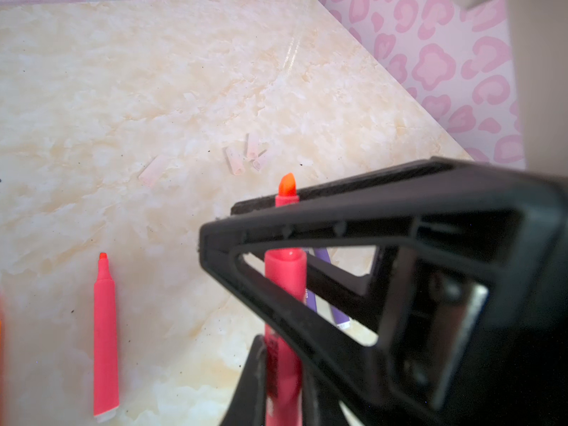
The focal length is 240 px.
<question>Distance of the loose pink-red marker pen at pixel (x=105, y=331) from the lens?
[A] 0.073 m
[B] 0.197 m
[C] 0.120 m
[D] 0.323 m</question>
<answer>B</answer>
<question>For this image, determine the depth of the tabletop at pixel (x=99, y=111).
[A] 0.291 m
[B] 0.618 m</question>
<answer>A</answer>
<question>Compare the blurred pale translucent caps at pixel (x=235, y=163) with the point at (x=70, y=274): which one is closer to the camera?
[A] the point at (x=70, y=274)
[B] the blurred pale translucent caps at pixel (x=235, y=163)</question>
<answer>A</answer>
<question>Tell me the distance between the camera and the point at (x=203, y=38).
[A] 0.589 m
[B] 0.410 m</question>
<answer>B</answer>
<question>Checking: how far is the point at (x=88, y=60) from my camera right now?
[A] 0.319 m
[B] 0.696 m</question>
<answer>A</answer>
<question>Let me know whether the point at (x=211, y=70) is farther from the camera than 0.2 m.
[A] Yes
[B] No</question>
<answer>A</answer>
